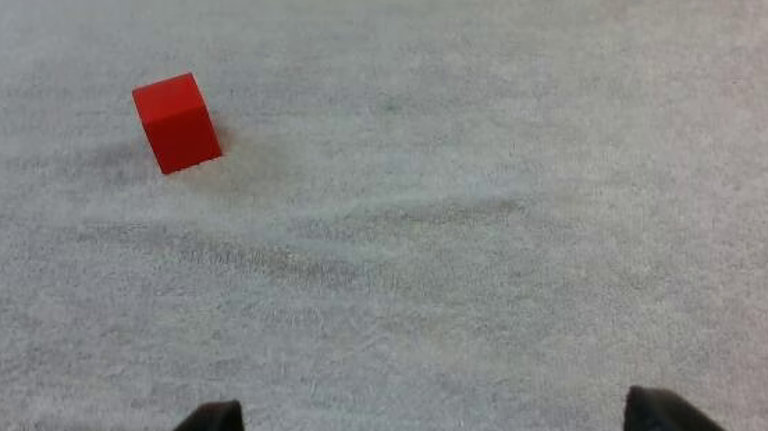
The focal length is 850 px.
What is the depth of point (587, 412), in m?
0.367
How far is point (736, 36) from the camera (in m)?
0.541
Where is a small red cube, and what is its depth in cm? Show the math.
Pixel: (173, 110)
Edges: (162, 80), (191, 164)
Size in the image = √((191 - 162)² + (164 - 80)²) = 89 px
Physical size ≈ 5.6 cm
Depth = focal length · physical size / size in the image = 850 · 5.6 / 89 = 53.5 cm
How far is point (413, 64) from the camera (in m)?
0.574
